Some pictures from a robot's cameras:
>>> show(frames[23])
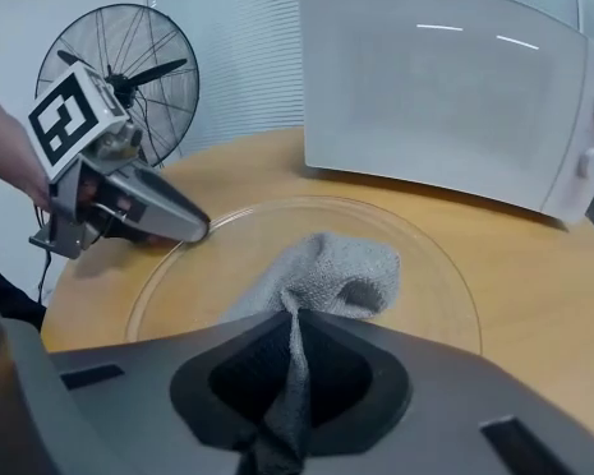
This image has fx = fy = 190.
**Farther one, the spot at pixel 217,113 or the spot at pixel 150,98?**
That's the spot at pixel 217,113.

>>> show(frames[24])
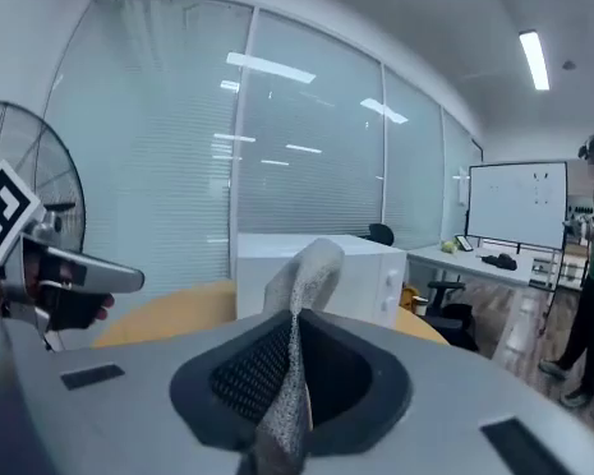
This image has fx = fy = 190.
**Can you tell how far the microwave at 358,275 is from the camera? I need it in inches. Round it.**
The microwave at 358,275 sits about 18 inches away.

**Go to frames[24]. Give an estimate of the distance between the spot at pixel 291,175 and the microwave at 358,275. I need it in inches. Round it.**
Just about 29 inches.

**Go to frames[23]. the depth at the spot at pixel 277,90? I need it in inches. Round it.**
The spot at pixel 277,90 sits about 28 inches away.

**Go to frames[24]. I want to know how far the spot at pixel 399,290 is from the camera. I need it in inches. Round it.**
The spot at pixel 399,290 sits about 20 inches away.

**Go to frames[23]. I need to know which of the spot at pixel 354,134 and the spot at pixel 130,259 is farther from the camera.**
The spot at pixel 354,134 is farther.

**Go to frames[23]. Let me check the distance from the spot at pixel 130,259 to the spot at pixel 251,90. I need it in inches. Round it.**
Just about 35 inches.

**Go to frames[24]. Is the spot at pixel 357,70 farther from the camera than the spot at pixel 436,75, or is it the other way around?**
The spot at pixel 436,75 is further away.

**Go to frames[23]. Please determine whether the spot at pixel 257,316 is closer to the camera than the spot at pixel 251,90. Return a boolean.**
True

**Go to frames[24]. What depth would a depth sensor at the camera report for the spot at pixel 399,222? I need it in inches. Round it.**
Roughly 59 inches.

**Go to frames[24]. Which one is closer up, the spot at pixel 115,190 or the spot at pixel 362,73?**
The spot at pixel 115,190 is nearer.

